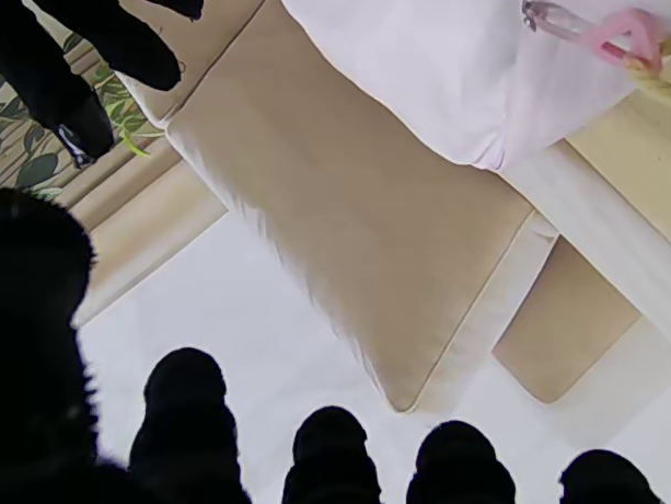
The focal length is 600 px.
| the fabric at (576, 316) width estimate | 3.0 inches |
| longest side of the fabric at (576, 316) | 4.4 inches |
